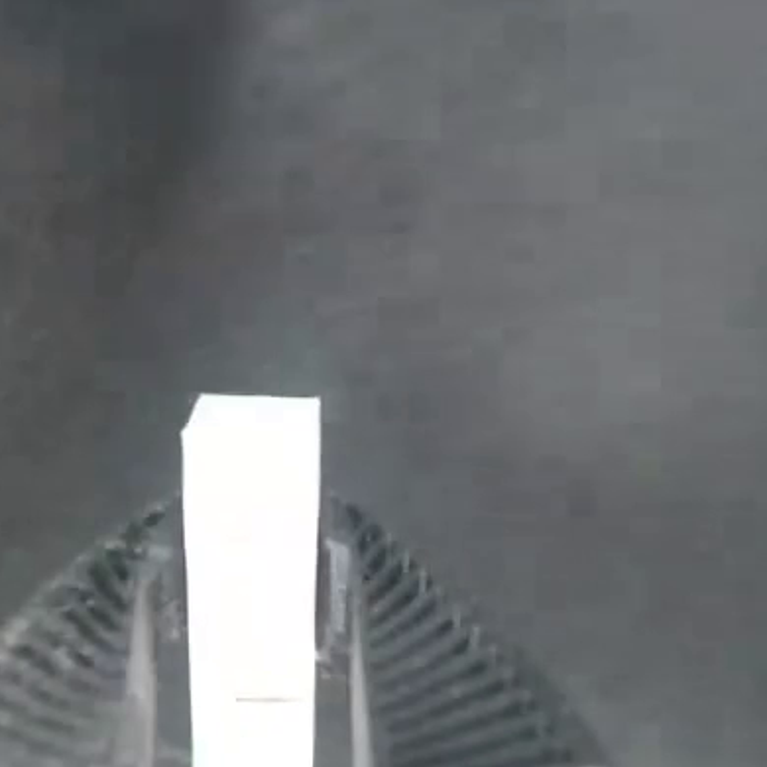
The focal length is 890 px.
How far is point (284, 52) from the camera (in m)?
0.160
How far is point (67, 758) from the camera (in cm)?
8.6
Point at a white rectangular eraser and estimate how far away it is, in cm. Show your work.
Position in the image: (250, 600)
Edge pixels: (187, 620), (315, 620)
Apparent span = 315 - 187 = 128 px
True span ≈ 1.8 cm
Depth = focal length * true span / apparent span = 890 * 1.8 / 128 = 12.5 cm
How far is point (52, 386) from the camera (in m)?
0.169
